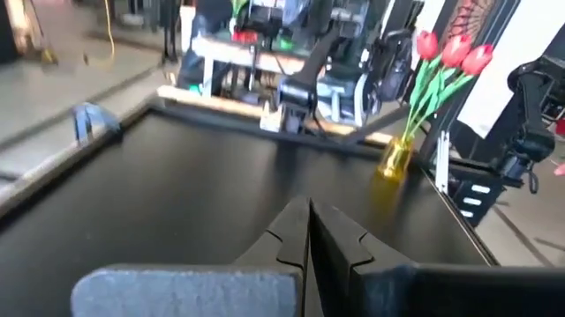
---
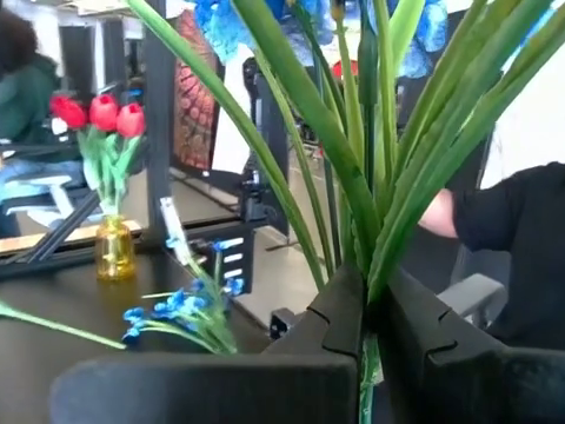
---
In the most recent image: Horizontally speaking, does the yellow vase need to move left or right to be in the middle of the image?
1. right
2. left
1.
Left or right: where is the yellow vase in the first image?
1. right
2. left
1.
